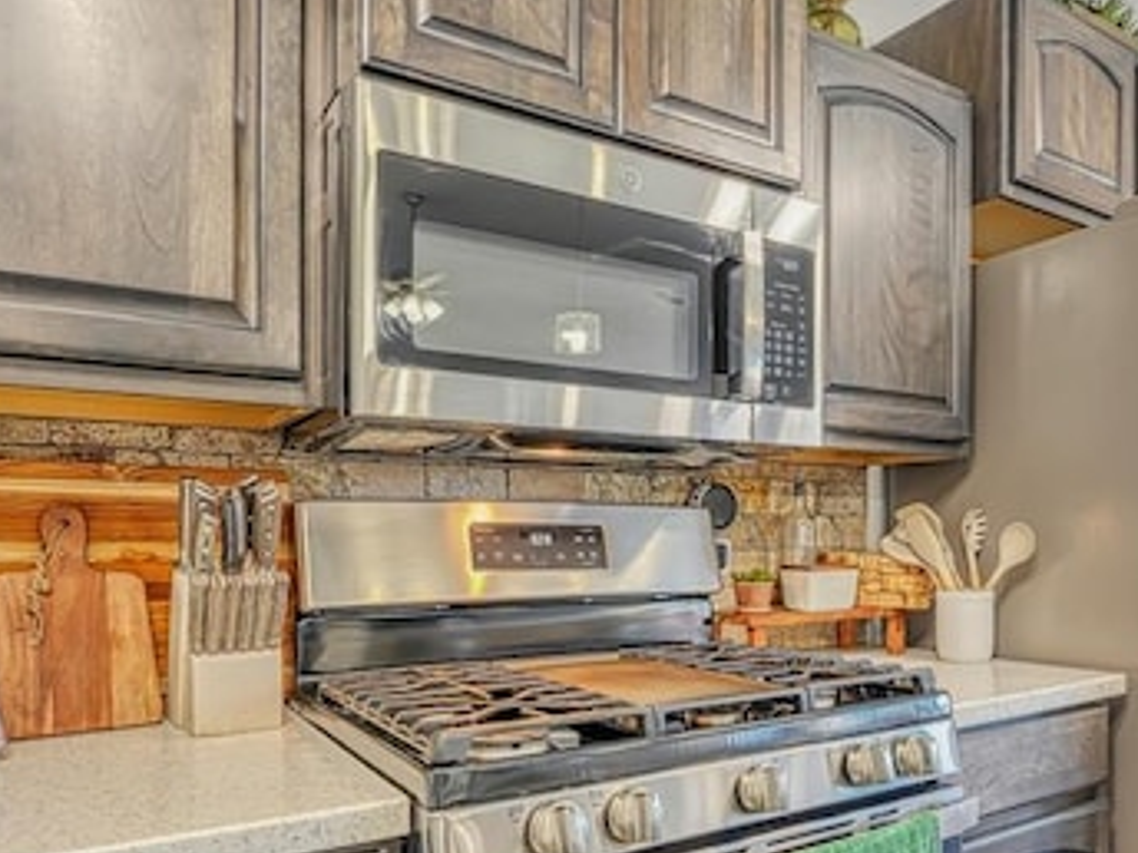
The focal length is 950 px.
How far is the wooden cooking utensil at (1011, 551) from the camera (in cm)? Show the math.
Edge pixels: (1014, 521), (997, 587)
Real size ~ 14.6 cm
Apparent size = sqrt((1014 - 997)**2 + (587 - 521)**2) = 68 px
Distance from the camera = focal length * real size / apparent size = 950 * 14.6 / 68 = 204.0 cm
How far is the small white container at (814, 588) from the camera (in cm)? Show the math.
Edge pixels: (780, 588), (859, 588)
Real size ~ 17.1 cm
Apparent size = 859 - 780 = 79 px
Distance from the camera = focal length * real size / apparent size = 950 * 17.1 / 79 = 205.6 cm
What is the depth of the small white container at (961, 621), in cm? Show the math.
Edge pixels: (966, 588), (966, 664)
Real size ~ 16.4 cm
Apparent size = 664 - 588 = 76 px
Distance from the camera = focal length * real size / apparent size = 950 * 16.4 / 76 = 205.0 cm
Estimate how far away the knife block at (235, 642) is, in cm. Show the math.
Edge pixels: (227, 573), (227, 735)
Real size ~ 22.0 cm
Apparent size = 735 - 573 = 162 px
Distance from the camera = focal length * real size / apparent size = 950 * 22.0 / 162 = 129.0 cm
